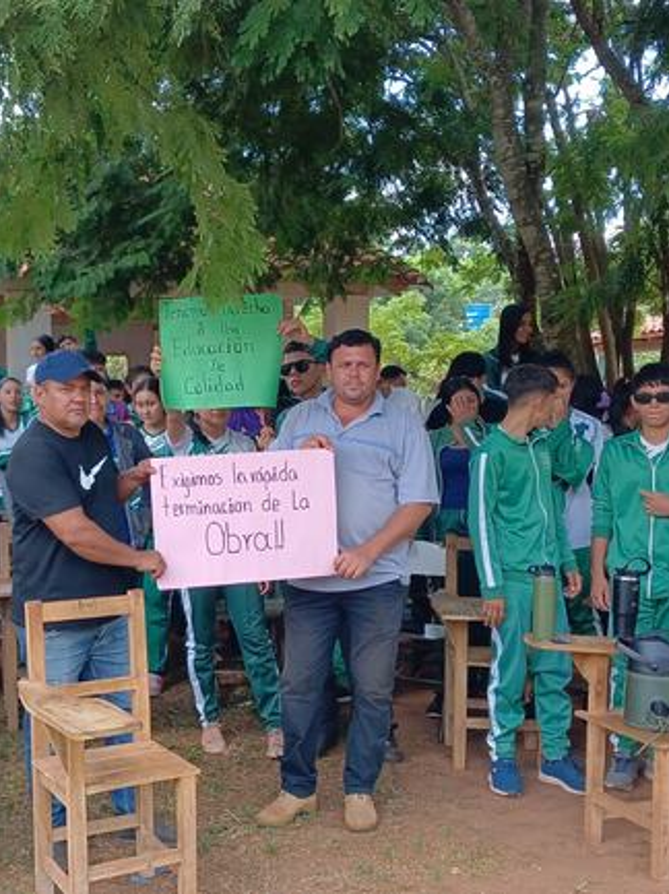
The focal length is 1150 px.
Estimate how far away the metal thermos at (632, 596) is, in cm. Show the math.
Edge pixels: (633, 560), (621, 641)
Physical size across the view ≈ 34.9 cm
Apparent size = √((633 − 621)² + (641 − 560)²) = 82 px
Depth = focal length × physical size / apparent size = 1150 × 34.9 / 82 = 489.5 cm
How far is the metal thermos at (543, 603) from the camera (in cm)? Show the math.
Edge pixels: (545, 564), (545, 640)
Physical size across the view ≈ 32.5 cm
Apparent size = 640 − 564 = 76 px
Depth = focal length × physical size / apparent size = 1150 × 32.5 / 76 = 491.8 cm
